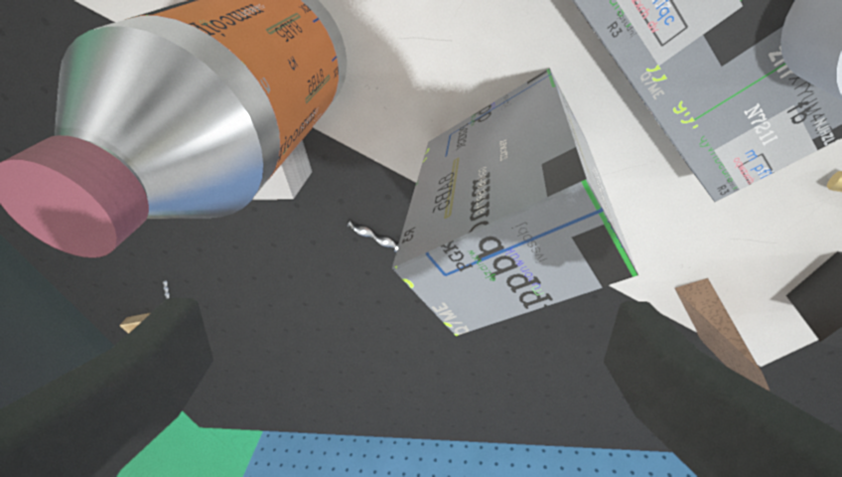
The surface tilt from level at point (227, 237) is 0°.
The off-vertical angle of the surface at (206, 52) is 0°.
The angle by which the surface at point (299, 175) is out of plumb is 0°.
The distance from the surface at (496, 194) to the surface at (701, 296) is 20.0 centimeters.
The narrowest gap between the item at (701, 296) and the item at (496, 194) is 13.4 centimeters.
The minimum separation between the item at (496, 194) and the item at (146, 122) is 5.5 centimeters.
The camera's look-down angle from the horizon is 50°.
